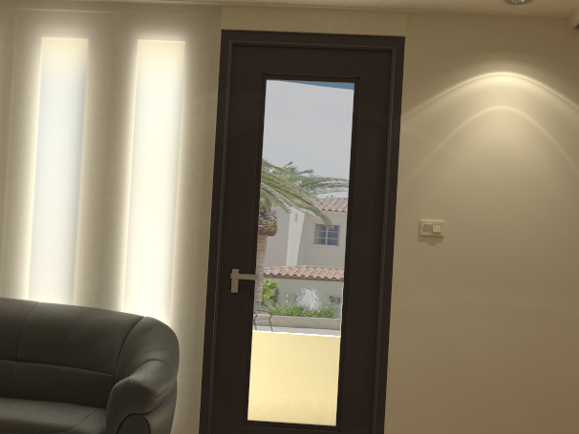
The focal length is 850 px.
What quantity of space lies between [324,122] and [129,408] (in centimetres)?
198

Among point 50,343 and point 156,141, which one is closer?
point 50,343

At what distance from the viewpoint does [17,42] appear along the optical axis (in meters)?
4.75

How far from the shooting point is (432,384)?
15.0 ft

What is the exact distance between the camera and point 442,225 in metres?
4.62

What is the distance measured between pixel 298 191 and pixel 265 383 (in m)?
1.09

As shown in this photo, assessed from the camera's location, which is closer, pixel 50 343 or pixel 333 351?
pixel 50 343

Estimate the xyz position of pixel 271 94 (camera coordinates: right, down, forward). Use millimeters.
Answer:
(-99, -680, 4763)

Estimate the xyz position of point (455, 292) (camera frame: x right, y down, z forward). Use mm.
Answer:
(898, 410, 4602)

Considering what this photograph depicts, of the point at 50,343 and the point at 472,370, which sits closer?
the point at 50,343

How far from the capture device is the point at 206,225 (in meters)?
4.65

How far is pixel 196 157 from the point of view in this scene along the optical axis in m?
4.68

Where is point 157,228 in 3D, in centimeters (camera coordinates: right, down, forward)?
(-73, 6, 466)

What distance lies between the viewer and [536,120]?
4647mm

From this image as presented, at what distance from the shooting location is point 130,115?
471 centimetres

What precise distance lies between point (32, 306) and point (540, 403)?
108 inches

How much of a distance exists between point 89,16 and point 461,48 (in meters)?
2.06

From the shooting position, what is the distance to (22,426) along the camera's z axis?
358cm

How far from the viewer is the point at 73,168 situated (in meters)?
4.70

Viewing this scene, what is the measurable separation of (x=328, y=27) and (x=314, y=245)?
120 centimetres

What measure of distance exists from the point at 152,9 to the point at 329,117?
115 cm
